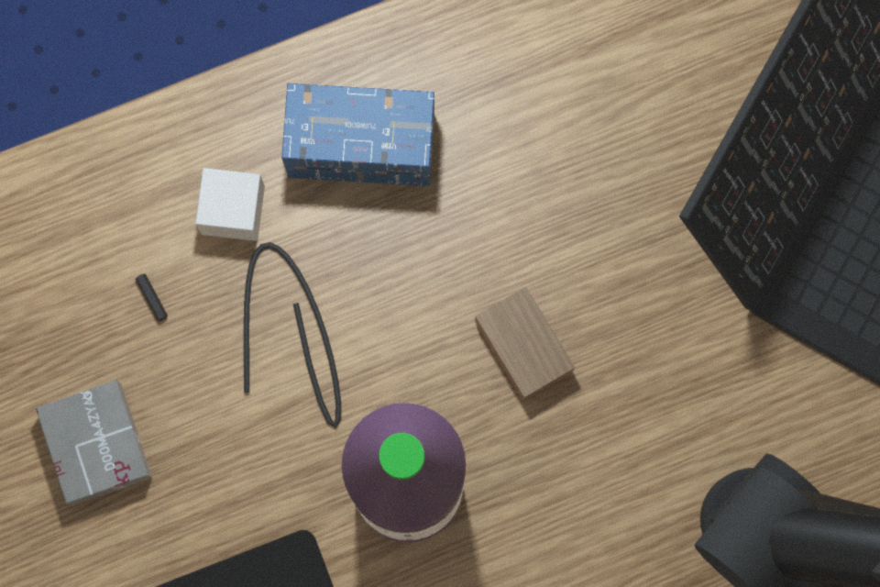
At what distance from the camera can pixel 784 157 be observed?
1641 mm

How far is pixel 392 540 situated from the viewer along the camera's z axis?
169.0cm

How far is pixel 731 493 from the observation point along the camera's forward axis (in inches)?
65.42

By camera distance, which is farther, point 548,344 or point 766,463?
point 548,344

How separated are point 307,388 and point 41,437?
0.726 ft

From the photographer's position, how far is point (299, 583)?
1.676 m

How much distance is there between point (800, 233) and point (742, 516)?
444 mm

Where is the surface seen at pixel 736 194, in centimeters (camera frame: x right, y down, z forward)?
(22.8, -7.6, 159.7)

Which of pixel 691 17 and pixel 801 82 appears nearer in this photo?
pixel 801 82

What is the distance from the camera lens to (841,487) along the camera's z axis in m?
1.697

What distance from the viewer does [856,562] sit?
4.205 ft

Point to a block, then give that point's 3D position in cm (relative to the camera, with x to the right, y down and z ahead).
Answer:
(524,343), at (6.9, 4.1, 168.8)

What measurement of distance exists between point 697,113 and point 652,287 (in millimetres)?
154

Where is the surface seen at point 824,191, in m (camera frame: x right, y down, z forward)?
(0.319, -0.085, 1.726)

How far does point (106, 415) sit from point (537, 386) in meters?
0.349

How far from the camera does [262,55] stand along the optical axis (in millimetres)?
1757

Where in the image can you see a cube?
(230, 204)

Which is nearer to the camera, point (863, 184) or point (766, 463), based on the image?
point (766, 463)

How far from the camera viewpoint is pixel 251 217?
1686 mm
